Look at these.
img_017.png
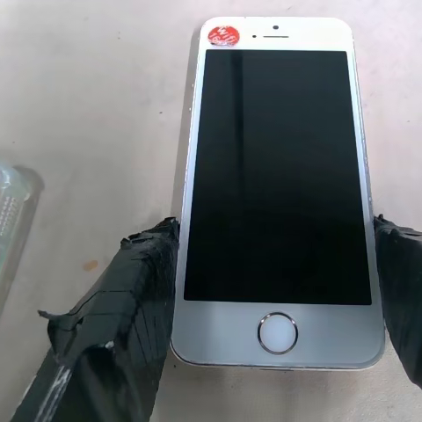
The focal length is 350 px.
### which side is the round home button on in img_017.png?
Right

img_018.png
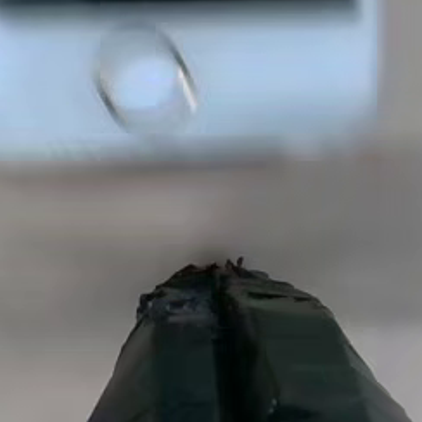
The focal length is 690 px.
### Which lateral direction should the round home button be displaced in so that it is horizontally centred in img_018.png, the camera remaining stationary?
Right

